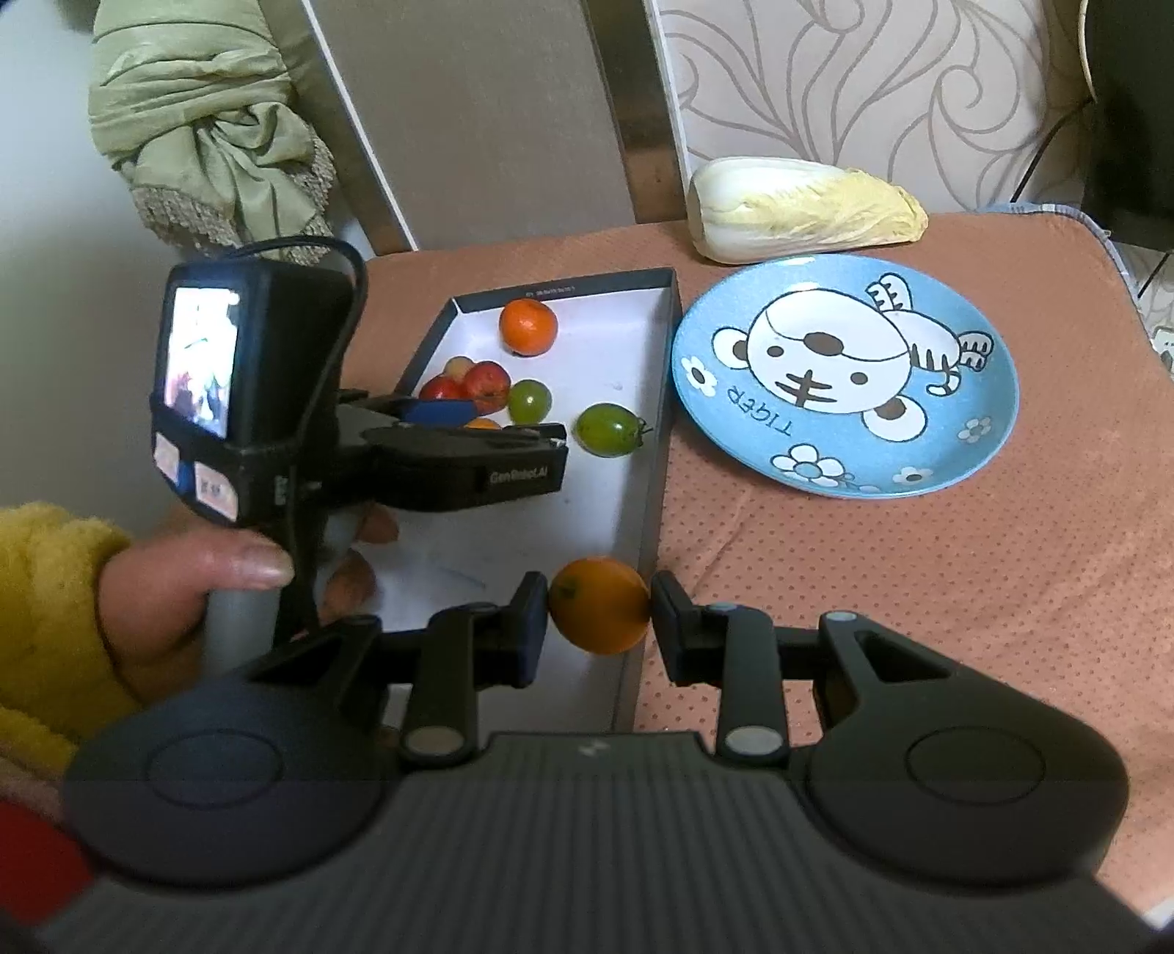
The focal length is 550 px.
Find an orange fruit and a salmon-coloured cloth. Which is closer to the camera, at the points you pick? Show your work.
Orange fruit: pixel (601, 607), depth ~ 13.2 cm
Salmon-coloured cloth: pixel (1037, 571), depth ~ 19.7 cm
Compare the depths: 13.2 < 19.7
Closer: orange fruit
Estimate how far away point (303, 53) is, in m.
0.411
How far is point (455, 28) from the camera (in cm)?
40.2
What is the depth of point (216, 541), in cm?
14.7
